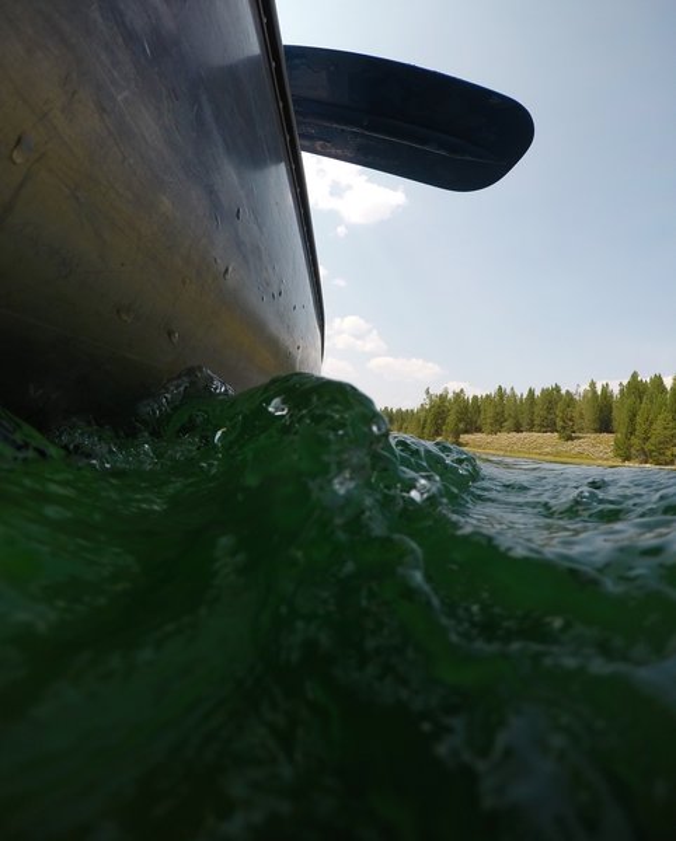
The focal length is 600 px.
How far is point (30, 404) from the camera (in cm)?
79.9
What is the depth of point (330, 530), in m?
0.76
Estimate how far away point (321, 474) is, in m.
0.77
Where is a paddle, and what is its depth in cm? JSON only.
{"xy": [406, 119], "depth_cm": 104.1}
